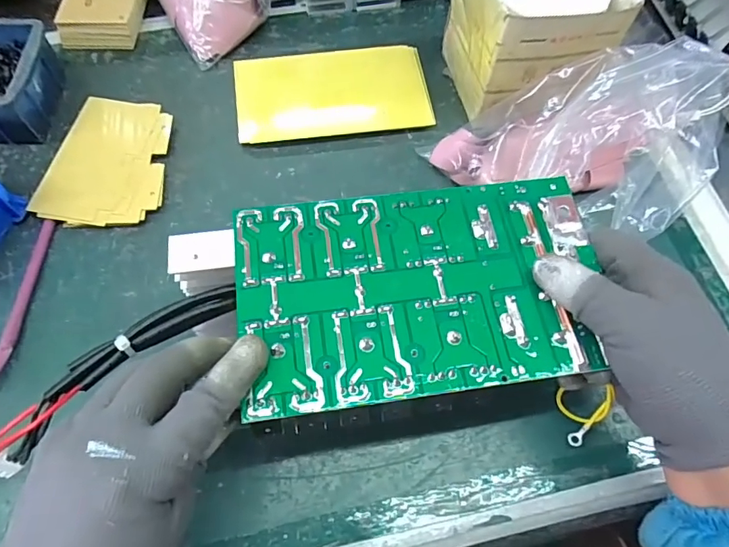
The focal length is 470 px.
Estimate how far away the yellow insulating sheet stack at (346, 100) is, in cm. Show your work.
Opposite edges: (235, 104), (426, 85)
Physical span ≈ 17.8 cm
Span in the image = √((426 − 235)² + (104 − 85)²) = 192 px
Depth = focal length × physical span / span in the image = 470 × 17.8 / 192 = 43.6 cm
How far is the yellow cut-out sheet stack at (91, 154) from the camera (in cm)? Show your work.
Opposite edges: (27, 206), (162, 205)
Physical span ≈ 11.1 cm
Span in the image = √((162 − 27)² + (206 − 205)²) = 135 px
Depth = focal length × physical span / span in the image = 470 × 11.1 / 135 = 38.6 cm
